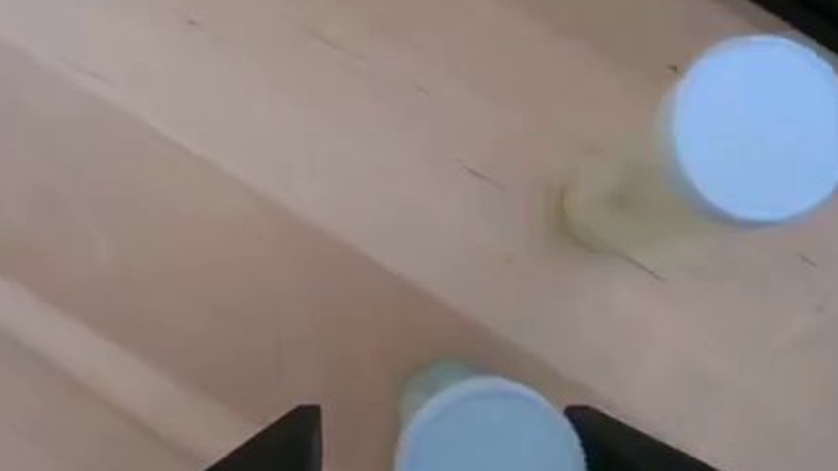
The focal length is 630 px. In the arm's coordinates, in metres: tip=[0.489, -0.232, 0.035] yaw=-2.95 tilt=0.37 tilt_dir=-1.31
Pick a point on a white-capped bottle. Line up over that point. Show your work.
White-capped bottle: pixel (485, 470)
Where the gripper would land: (456, 432)
Gap right in the picture ~ 0.002 m
Gap up in the picture ~ -0.001 m
Picture right, in the arm's axes = (cos(yaw), sin(yaw)) = (cos(-2.95), sin(-2.95)) = (-0.982, -0.190)
Picture up, in the arm's axes = (-sin(yaw), cos(yaw)) = (0.190, -0.982)
Move = gap right * picture right + gap up * picture up = 0.002 * (-0.982, -0.190) + (-0.001) * (0.190, -0.982) = (-0.002, 0.001) m
Target = tip + move = (0.489, -0.232) + (-0.002, 0.001) = (0.487, -0.231) m
Distance to move = sqrt((-0.002)**2 + 0.001**2) = 0.002 m
Lined up already (within 0.02 m)? 0.002 < 0.02, so yes
